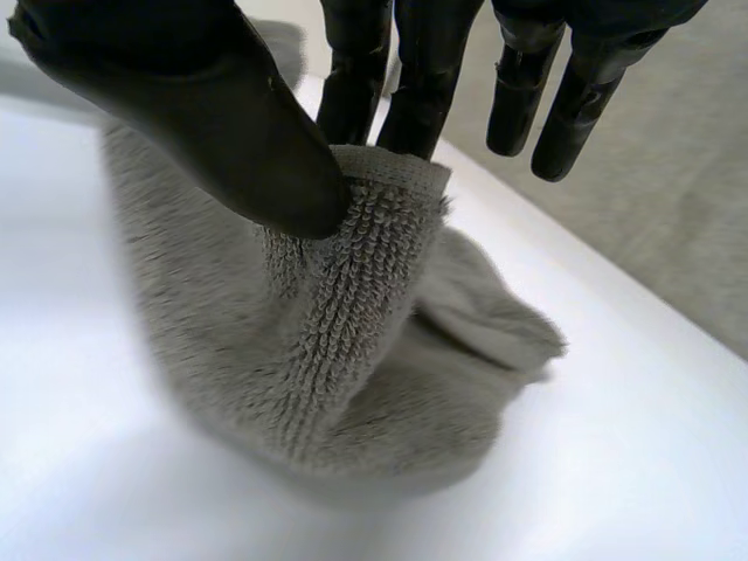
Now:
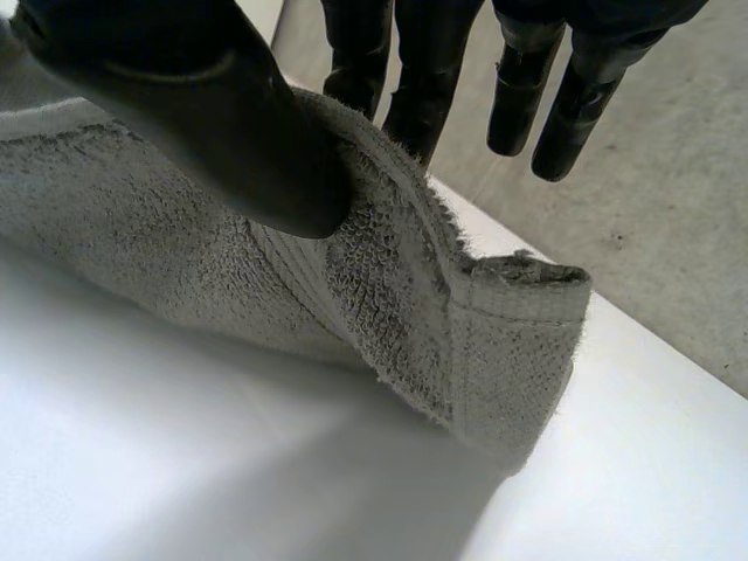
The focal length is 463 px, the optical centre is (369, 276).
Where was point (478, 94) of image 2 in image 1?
[638, 139]
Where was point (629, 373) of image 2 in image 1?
out of view
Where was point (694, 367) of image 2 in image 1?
out of view
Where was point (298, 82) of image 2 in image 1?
hidden
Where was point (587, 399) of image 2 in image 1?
out of view
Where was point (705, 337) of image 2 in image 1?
out of view
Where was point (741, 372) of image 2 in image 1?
out of view
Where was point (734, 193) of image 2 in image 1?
out of view
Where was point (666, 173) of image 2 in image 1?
out of view
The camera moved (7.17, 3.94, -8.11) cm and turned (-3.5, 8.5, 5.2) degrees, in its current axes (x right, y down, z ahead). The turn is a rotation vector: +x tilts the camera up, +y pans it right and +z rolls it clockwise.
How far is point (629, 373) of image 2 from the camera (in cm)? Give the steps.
Same point in image 1: out of view, so can't triangulate
Depth ≈ 48.0 cm
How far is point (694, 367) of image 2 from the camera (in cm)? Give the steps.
Same point in image 1: out of view, so can't triangulate
Depth ≈ 55.2 cm
